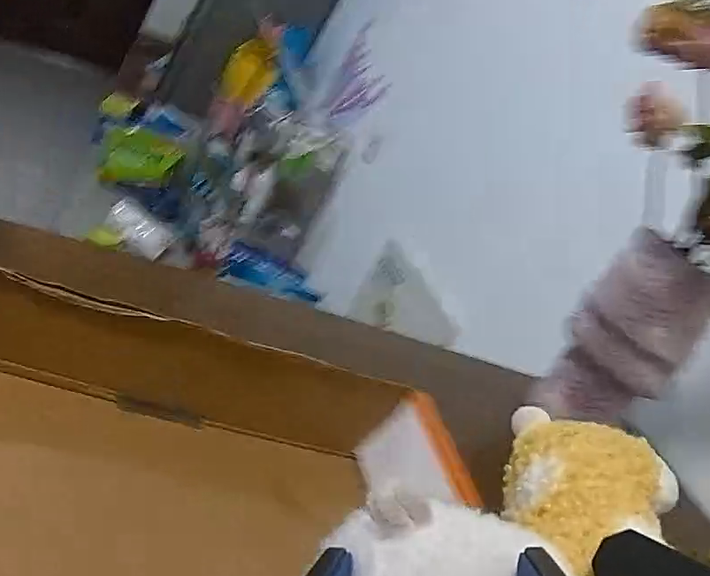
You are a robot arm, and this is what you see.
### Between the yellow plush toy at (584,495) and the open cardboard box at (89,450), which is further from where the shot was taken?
The open cardboard box

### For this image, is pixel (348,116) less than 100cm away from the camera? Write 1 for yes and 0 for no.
0

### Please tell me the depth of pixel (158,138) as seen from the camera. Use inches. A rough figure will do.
104in

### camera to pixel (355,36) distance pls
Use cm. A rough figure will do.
243cm

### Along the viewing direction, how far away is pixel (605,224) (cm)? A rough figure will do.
104cm

